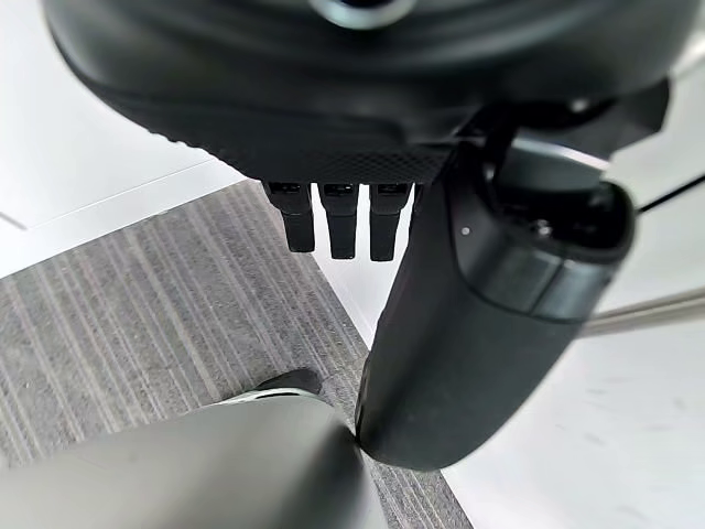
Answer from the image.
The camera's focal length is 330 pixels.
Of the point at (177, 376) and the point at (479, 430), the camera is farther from the point at (177, 376).
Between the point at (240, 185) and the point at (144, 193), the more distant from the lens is the point at (240, 185).
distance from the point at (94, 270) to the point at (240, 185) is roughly 30.6 centimeters
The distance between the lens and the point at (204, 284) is 61.9 centimeters.
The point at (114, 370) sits 55.6 centimeters from the camera.
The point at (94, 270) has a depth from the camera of 59.2 centimeters.
